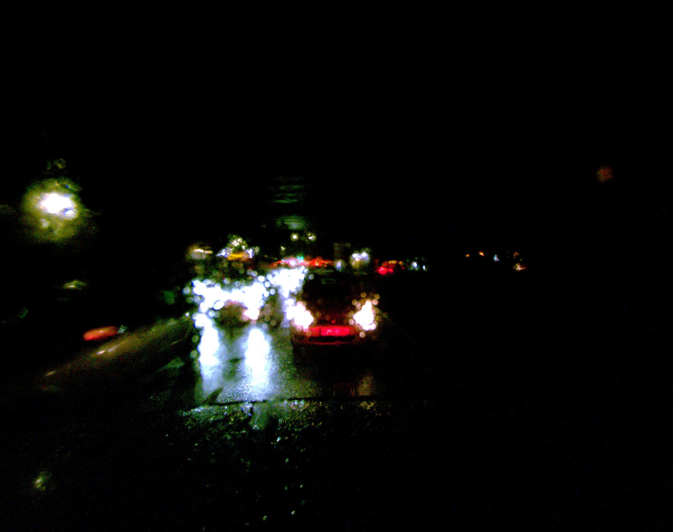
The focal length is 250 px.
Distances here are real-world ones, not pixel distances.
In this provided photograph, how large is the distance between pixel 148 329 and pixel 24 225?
38.6ft

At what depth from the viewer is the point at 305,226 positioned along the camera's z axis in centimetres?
2131

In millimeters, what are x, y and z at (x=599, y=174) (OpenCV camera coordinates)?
(2954, -1025, 2883)

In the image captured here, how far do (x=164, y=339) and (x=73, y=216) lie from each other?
13050 mm

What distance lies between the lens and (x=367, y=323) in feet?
16.0

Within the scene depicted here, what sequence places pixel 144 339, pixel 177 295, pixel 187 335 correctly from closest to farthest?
pixel 144 339
pixel 187 335
pixel 177 295

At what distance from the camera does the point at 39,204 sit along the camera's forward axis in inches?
400

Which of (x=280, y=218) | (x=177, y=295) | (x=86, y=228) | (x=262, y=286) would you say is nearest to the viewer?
(x=177, y=295)

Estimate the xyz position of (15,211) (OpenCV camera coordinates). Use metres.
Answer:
(-12.12, -2.06, 9.35)

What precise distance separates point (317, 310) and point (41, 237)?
13.1 m

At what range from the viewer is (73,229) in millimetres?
11533

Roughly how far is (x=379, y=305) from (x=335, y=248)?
3246 centimetres

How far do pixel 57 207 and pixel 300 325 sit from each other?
13.6 m

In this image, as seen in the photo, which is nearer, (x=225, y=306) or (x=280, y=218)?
(x=225, y=306)

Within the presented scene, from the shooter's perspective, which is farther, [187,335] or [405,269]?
[405,269]

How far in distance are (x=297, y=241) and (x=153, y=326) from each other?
253 ft

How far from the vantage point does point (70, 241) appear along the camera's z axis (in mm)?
11396

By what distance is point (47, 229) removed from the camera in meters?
10.5

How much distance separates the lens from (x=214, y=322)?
7.84 meters

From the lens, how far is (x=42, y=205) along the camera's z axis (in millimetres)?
10310

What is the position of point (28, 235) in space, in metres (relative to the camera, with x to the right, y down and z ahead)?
(-12.13, -1.19, 9.76)

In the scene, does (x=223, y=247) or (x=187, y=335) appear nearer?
(x=187, y=335)

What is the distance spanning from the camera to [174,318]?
3992 millimetres
